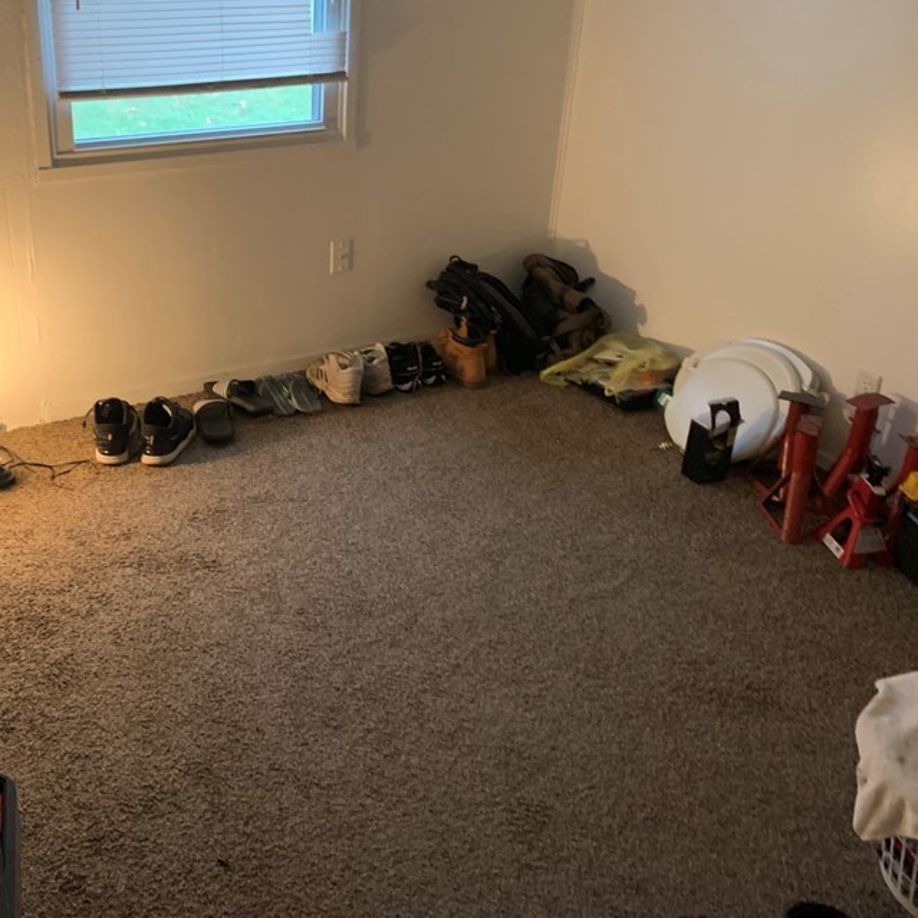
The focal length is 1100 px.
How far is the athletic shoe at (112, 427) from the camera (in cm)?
321.2
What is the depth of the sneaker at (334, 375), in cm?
352.1
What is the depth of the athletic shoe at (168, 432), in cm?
315.8
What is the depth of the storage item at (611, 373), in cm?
355.1
